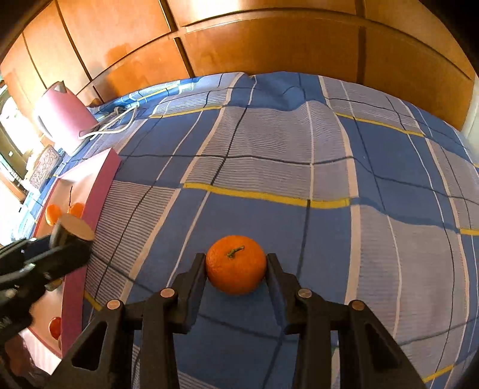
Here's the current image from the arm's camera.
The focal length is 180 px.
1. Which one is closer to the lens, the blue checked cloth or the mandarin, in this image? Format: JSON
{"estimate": "mandarin"}
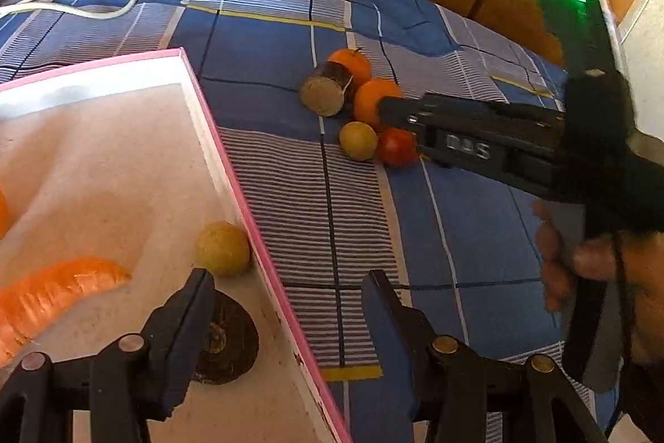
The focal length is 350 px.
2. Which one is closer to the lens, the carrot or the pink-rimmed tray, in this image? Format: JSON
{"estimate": "carrot"}
